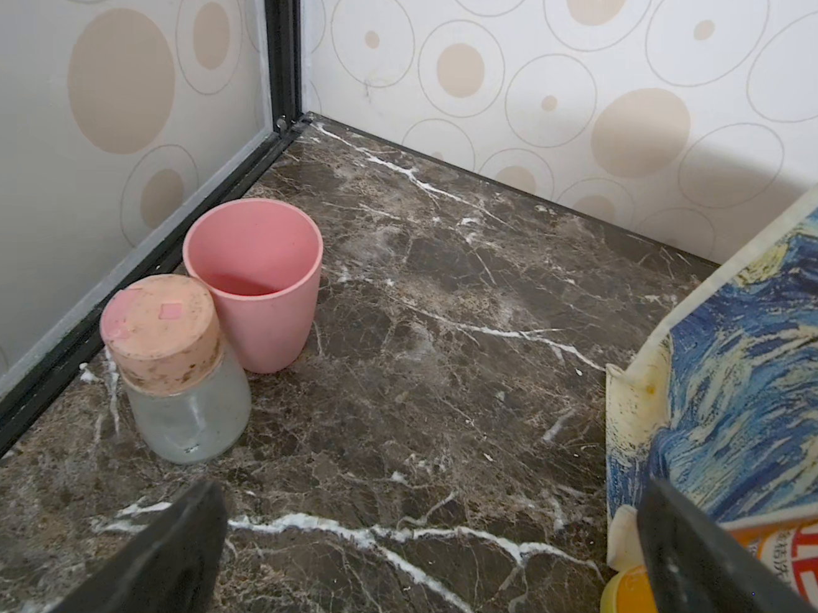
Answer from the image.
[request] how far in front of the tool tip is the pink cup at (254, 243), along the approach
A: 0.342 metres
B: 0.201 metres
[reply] B
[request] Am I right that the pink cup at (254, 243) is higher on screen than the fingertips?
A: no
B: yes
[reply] B
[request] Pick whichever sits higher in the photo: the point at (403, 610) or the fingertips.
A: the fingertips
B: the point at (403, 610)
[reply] A
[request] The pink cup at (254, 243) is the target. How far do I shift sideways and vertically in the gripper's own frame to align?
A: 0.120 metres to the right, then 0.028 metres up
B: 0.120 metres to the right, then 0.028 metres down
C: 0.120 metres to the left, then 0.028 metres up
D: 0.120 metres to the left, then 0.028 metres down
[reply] D
